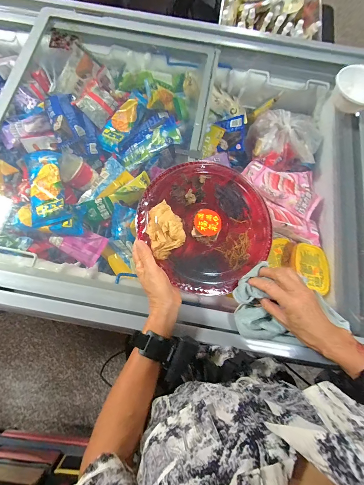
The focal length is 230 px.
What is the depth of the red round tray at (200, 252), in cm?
44.5
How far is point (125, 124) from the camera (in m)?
0.626
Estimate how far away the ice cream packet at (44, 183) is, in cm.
56.9
